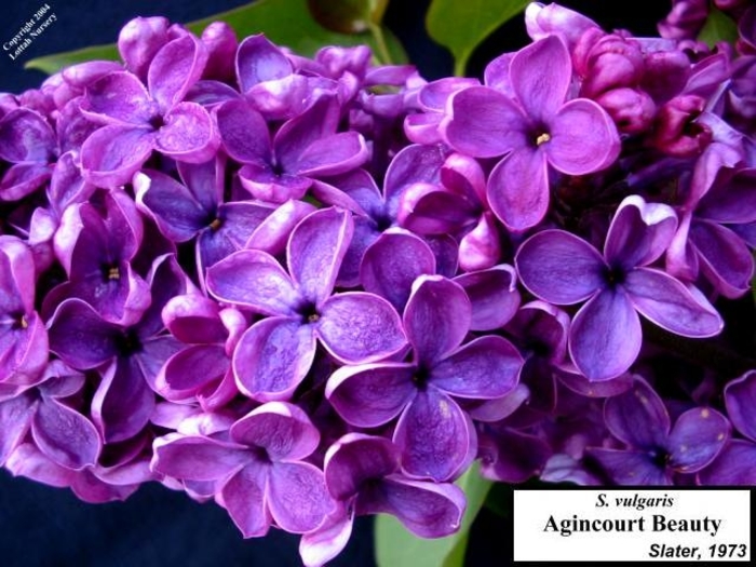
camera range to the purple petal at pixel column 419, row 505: 190mm
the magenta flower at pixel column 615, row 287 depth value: 191mm
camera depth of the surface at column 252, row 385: 183mm
